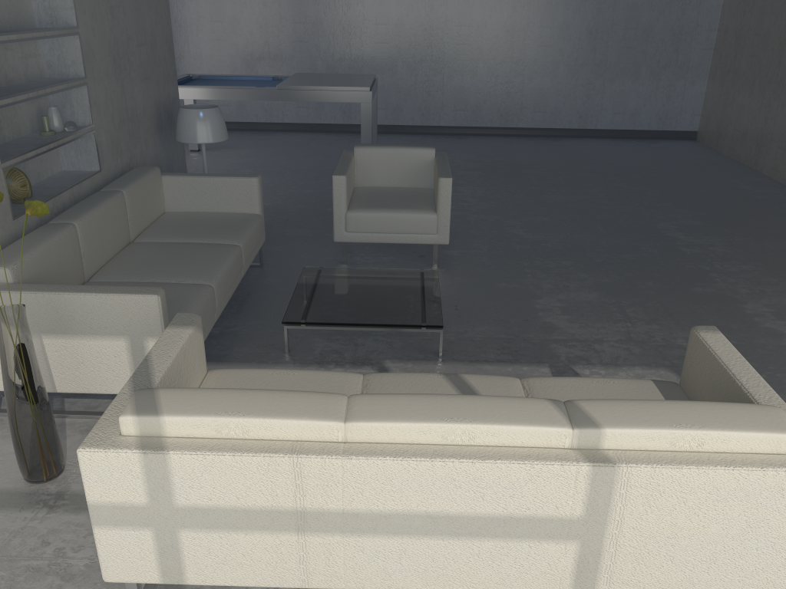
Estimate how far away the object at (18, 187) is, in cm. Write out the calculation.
Edges: (13, 167), (22, 203)
Actual span ≈ 17.8 cm
Span in the image = √((22 − 13)² + (203 − 167)²) = 37 px
Focal length ≈ 680 px
Depth = focal length × actual span / span in the image = 680 × 17.8 / 37 = 327.1 cm
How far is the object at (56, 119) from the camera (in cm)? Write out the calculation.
Edges: (52, 105), (58, 132)
Actual span ≈ 14.3 cm
Span in the image = √((58 − 52)² + (132 − 105)²) = 28 px
Depth = focal length × actual span / span in the image = 680 × 14.3 / 28 = 347.3 cm
